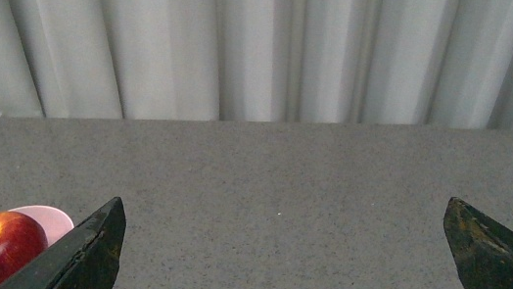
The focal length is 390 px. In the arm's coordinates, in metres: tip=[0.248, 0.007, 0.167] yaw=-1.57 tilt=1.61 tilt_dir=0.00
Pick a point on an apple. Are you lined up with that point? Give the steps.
Apple: pixel (2, 241)
Spot straight below the gripper: below the image
Offset right in the image ≈ -0.234 m
Offset up in the image ≈ 0.182 m
Image right, in the arm's axes = (cos(yaw), sin(yaw)) = (cos(-1.57), sin(-1.57)) = (0.001, -1.000)
Image up, in the arm's axes = (-sin(yaw), cos(yaw)) = (1.000, 0.001)
Move = offset right · image right + offset up · image up = -0.234 · (0.001, -1.000) + 0.182 · (1.000, 0.001) = (0.182, 0.234) m
Target = tip + move = (0.248, 0.007) + (0.182, 0.234) = (0.430, 0.241) m
Distance to move = √(0.182² + 0.234²) = 0.296 m
Lined up (within 0.02 m)? 0.296 ≥ 0.02, so no
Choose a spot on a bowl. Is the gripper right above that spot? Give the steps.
Bowl: pixel (56, 222)
Spot straight below the gripper: below the image
Offset right in the image ≈ -0.224 m
Offset up in the image ≈ 0.252 m
Image right, in the arm's axes = (cos(yaw), sin(yaw)) = (cos(-1.57), sin(-1.57)) = (0.001, -1.000)
Image up, in the arm's axes = (-sin(yaw), cos(yaw)) = (1.000, 0.001)
Move = offset right · image right + offset up · image up = -0.224 · (0.001, -1.000) + 0.252 · (1.000, 0.001) = (0.252, 0.224) m
Target = tip + move = (0.248, 0.007) + (0.252, 0.224) = (0.500, 0.231) m
Distance to move = √(0.252² + 0.224²) = 0.337 m
Lined up (within 0.02 m)? 0.337 ≥ 0.02, so no
